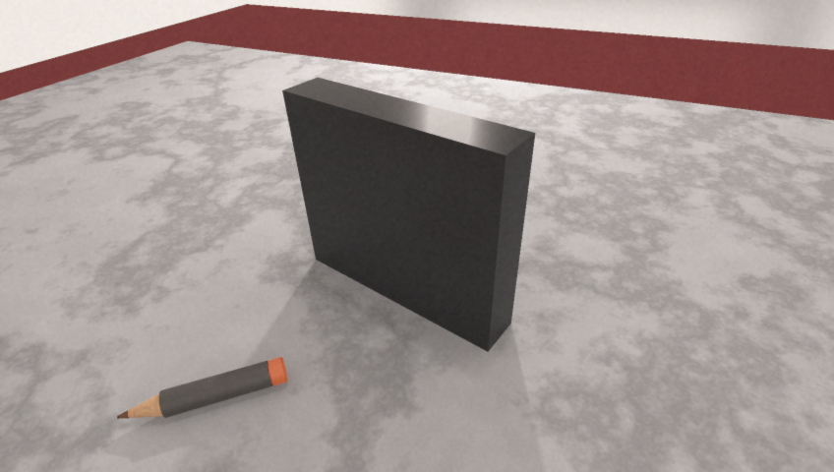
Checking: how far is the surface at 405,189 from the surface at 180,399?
19.9 centimeters
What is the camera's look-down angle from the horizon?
36 degrees
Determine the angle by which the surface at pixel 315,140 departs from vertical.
0 degrees
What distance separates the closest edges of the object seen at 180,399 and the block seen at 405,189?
9.8 centimeters
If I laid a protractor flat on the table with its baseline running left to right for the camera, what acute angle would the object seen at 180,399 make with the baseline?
20 degrees
